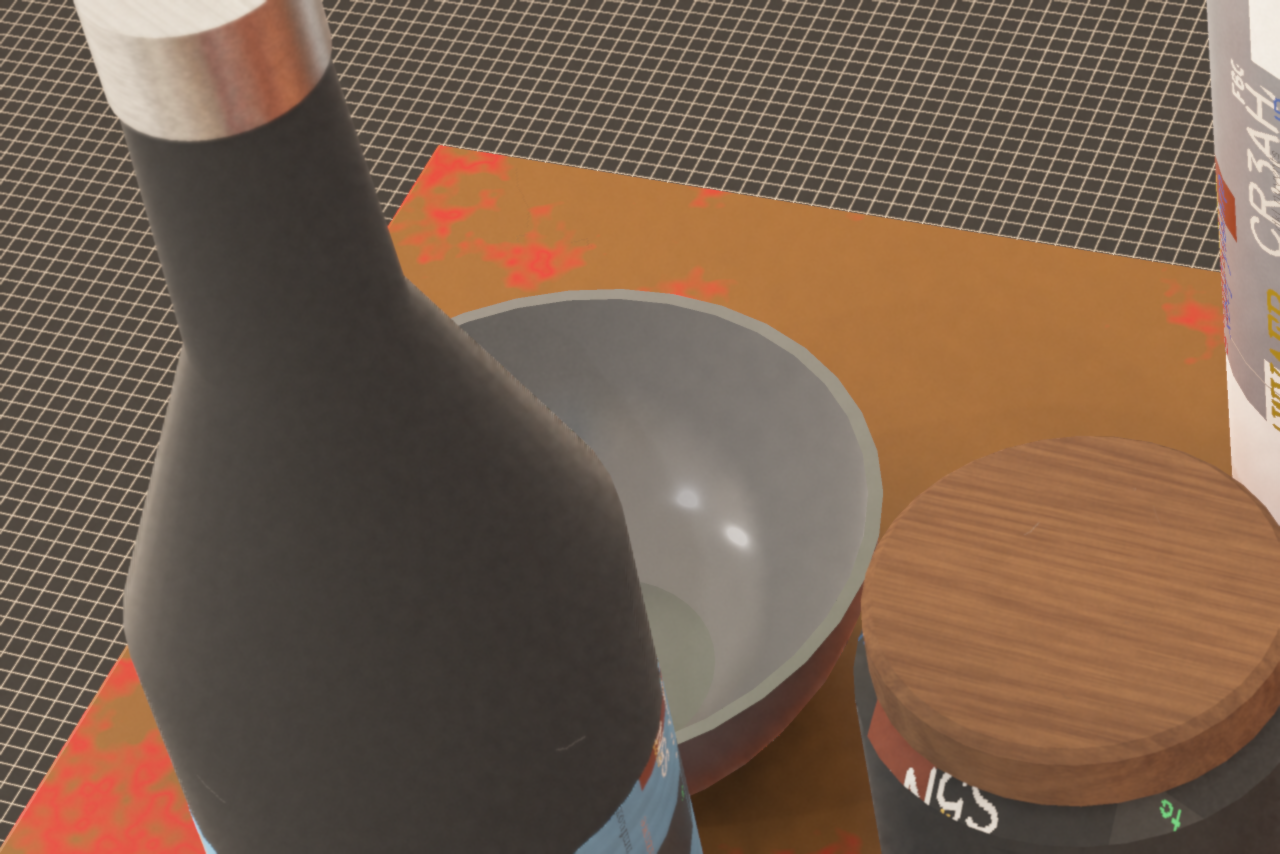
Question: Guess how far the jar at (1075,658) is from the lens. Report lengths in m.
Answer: 0.615 m

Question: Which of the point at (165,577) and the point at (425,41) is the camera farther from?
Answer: the point at (425,41)

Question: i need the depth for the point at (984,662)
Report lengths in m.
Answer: 0.617 m

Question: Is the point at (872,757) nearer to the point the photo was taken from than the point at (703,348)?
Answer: yes

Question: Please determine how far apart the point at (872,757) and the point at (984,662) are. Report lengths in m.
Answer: 0.033 m

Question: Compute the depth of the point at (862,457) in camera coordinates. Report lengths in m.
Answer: 0.724 m

